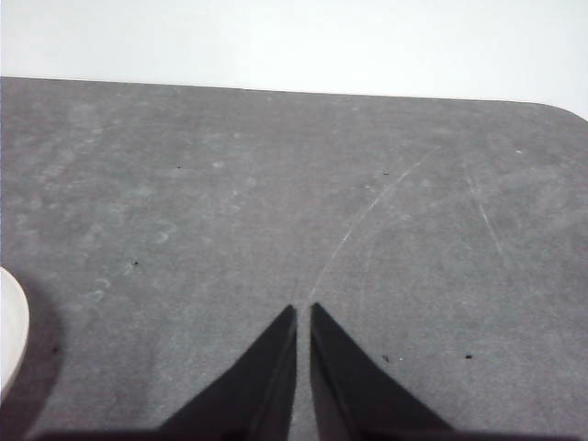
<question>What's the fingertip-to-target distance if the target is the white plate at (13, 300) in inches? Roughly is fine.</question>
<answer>~8 inches</answer>
